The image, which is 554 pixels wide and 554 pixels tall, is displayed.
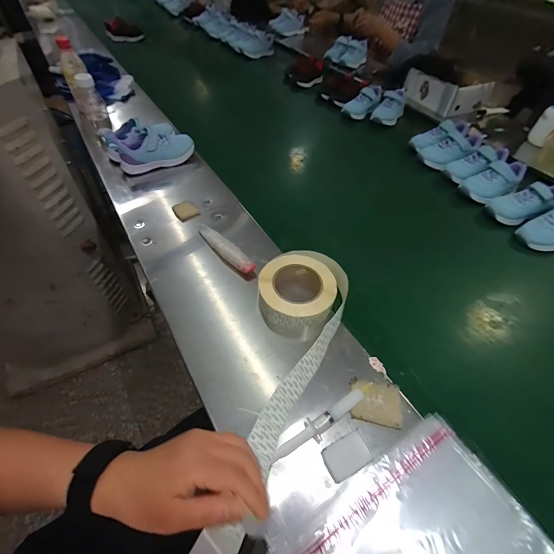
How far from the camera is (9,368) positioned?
1.162m

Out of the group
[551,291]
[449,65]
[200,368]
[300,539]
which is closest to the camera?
[300,539]

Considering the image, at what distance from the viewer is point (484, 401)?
729mm

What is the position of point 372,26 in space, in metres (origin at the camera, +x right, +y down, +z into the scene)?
(0.380, -0.998, 1.205)

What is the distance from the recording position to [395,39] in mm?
1221

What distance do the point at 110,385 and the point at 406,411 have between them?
1.091 meters

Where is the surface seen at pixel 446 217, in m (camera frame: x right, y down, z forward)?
(0.406, -0.144, 0.726)

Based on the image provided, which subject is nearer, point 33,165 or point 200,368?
point 200,368

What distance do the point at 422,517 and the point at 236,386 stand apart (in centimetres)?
25.5

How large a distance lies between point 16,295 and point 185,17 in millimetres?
1700

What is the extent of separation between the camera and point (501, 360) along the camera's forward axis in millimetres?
731

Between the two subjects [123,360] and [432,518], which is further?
[123,360]

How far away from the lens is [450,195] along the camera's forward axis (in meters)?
0.746

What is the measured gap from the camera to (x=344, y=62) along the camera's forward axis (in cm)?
120.8

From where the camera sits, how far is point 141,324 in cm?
124.8

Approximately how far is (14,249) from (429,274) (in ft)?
3.574

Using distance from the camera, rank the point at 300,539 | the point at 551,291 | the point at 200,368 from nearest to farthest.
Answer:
1. the point at 300,539
2. the point at 200,368
3. the point at 551,291

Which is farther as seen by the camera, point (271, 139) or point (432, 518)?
point (271, 139)

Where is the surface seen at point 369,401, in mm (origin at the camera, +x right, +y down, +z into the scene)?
(124, 167, 406)

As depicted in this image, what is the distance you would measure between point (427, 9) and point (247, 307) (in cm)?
142.2

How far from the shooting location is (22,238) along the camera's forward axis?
791 millimetres

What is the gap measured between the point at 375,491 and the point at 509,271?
615 millimetres

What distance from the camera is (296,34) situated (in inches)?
57.44
